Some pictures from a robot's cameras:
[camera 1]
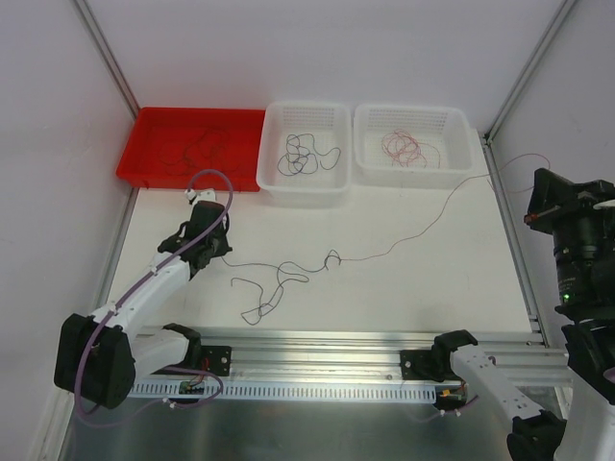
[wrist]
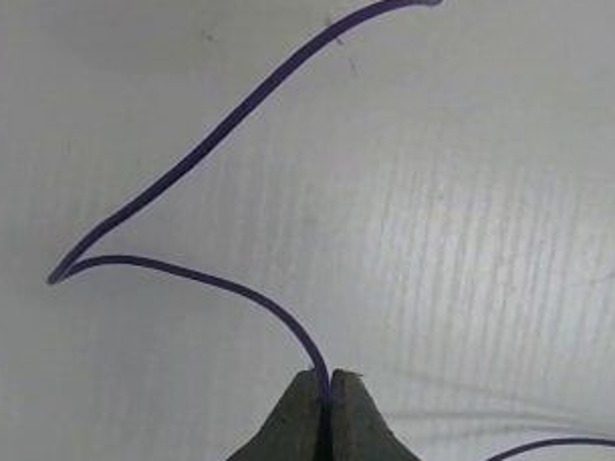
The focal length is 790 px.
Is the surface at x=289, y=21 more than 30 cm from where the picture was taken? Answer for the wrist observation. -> no
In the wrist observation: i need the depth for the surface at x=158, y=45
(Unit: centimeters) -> around 21.5 cm
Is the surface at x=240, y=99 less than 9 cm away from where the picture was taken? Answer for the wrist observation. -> no
